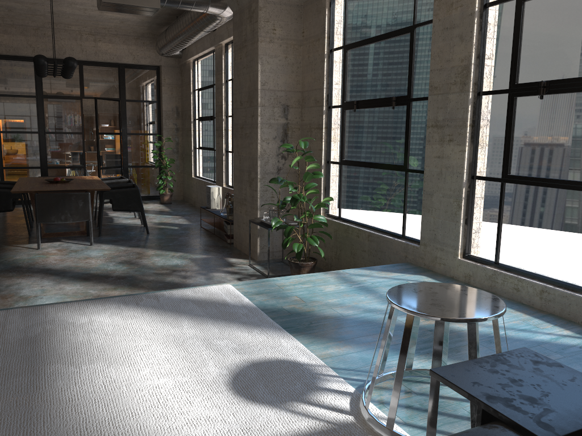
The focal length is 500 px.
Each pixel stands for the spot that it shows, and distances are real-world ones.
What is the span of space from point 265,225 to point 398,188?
162 centimetres

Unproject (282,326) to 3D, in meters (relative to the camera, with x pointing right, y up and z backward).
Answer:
(-0.05, -0.63, -2.95)

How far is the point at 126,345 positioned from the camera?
104 inches

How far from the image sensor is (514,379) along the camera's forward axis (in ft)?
4.93

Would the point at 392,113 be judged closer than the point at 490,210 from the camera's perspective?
No

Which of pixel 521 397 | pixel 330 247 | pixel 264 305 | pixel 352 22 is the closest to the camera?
pixel 521 397

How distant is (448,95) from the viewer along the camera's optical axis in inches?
156

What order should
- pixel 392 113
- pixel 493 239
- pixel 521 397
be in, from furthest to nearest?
1. pixel 392 113
2. pixel 493 239
3. pixel 521 397

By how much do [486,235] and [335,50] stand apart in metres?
2.86

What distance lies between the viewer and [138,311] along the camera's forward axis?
312 centimetres

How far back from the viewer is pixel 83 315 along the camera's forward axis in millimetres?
3046

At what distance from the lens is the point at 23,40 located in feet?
33.8

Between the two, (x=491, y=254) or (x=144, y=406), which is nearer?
(x=144, y=406)

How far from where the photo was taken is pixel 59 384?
86.8 inches

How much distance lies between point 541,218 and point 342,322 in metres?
1.53

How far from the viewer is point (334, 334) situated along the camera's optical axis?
2833 millimetres

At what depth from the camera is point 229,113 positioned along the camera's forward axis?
8969 millimetres

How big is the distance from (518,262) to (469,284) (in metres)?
0.44

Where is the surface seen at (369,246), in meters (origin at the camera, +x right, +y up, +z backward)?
(0.79, -0.28, -5.08)

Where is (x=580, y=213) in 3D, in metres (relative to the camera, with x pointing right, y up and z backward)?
(1.78, 0.03, -3.10)

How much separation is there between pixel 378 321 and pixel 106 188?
5.51 metres

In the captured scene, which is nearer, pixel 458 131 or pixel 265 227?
pixel 458 131

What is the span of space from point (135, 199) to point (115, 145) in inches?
167
